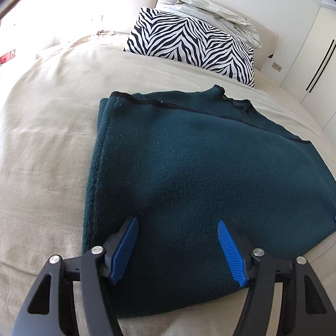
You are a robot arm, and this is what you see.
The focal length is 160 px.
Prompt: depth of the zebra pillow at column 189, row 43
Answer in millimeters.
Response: roughly 500 mm

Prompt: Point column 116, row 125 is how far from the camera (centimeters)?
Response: roughly 16.5 cm

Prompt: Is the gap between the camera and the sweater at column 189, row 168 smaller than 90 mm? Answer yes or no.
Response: no

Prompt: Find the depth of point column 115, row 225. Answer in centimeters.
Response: roughly 10.3 cm

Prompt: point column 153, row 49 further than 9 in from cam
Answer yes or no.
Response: yes

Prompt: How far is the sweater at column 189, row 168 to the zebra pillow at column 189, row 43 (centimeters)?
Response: roughly 62.9 cm

